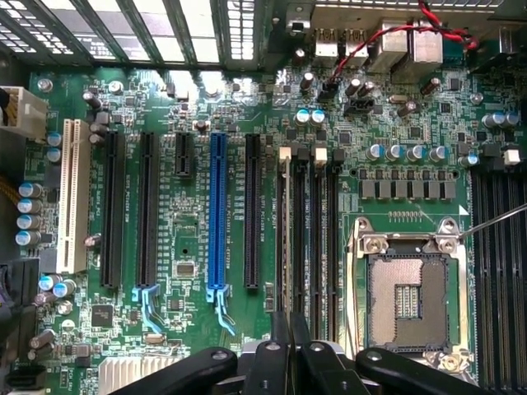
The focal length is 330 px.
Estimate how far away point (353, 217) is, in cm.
20.1
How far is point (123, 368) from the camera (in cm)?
18.2
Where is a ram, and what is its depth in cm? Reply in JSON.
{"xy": [286, 238], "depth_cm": 19.4}
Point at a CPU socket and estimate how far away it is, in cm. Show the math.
Pixel: (408, 299)
Opposite edges: (407, 254), (407, 351)
Apparent size = 351 - 254 = 97 px
True size ~ 5.9 cm
Depth = focal length * true size / apparent size = 330 * 5.9 / 97 = 20.1 cm
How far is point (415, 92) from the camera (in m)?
0.209
